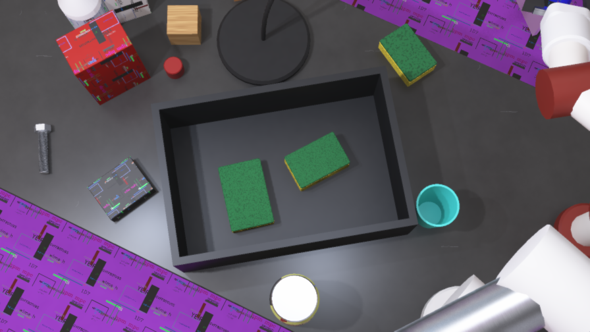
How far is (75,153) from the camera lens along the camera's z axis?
1.382 metres

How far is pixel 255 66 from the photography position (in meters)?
1.396

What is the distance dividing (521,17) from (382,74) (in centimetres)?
128.1

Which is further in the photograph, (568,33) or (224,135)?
(224,135)

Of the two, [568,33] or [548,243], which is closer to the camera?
[548,243]

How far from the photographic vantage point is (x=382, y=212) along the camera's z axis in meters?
1.356

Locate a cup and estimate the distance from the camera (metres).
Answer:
(436, 206), 1.356 metres

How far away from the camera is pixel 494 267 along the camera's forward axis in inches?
52.68

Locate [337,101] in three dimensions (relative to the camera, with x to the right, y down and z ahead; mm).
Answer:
(74, -112, 1398)

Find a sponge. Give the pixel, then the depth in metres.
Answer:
(245, 195), 1.336 metres

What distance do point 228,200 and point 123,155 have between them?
205 millimetres

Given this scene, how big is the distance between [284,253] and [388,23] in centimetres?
45.3

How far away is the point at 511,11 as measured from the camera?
2412mm

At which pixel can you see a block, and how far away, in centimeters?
(184, 24), 137.6 centimeters

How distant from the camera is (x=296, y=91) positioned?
1.302 metres

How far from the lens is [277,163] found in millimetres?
1374

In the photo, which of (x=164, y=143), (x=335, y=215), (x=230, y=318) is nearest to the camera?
(x=164, y=143)

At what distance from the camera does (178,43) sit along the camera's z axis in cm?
141.9

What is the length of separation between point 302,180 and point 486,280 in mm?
347

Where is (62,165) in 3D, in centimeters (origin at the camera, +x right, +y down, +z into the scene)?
(-39.9, -0.1, 137.7)
